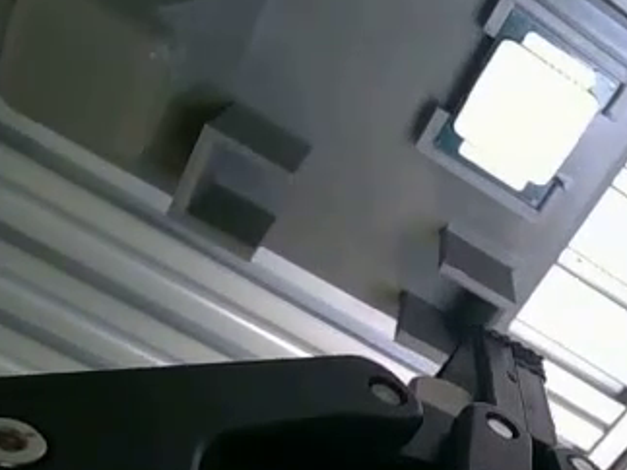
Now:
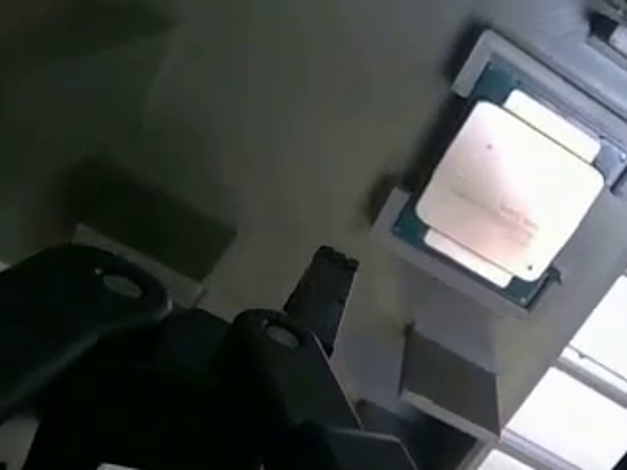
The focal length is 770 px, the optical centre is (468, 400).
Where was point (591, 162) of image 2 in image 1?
[588, 89]
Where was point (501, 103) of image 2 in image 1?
[520, 42]
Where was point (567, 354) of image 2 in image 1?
[567, 254]
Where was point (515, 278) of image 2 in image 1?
[529, 183]
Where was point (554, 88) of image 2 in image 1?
[560, 31]
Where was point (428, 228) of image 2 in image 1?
[462, 141]
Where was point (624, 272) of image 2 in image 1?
[611, 184]
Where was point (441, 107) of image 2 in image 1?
[475, 45]
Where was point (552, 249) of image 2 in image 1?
[557, 161]
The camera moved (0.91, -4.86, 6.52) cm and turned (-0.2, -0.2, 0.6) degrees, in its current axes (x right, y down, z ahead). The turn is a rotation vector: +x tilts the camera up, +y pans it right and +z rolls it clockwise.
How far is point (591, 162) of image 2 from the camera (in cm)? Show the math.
In image 1: (588, 89)
Lens distortion: small
Corrected for the turn = (588, 89) rotated by (0.2, 0.2, -0.6) degrees = (588, 84)
Parallax in y = 84 − 162 = -78 px
Pixels from centre = 84 − 400 = -316 px
Depth = (focal length × move down − pixels from centre × move ahead) ÷ parallax = (770 × (-4.86) − (-316) × 6.52) ÷ (-78) = (-3742.2 − (-2060.32)) ÷ (-78) = -1681.88 ÷ (-78) = 21.6 cm
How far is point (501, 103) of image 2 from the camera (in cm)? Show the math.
In image 1: (520, 42)
Lens distortion: small
Corrected for the turn = (520, 42) rotated by (0.2, 0.2, -0.6) degrees = (519, 38)
Parallax in y = 38 − 103 = -65 px
Pixels from centre = 38 − 400 = -362 px
Depth = (focal length × move down − pixels from centre × move ahead) ÷ parallax = (770 × (-4.86) − (-362) × 6.52) ÷ (-65) = (-3742.2 − (-2360.24)) ÷ (-65) = -1381.96 ÷ (-65) = 21.3 cm
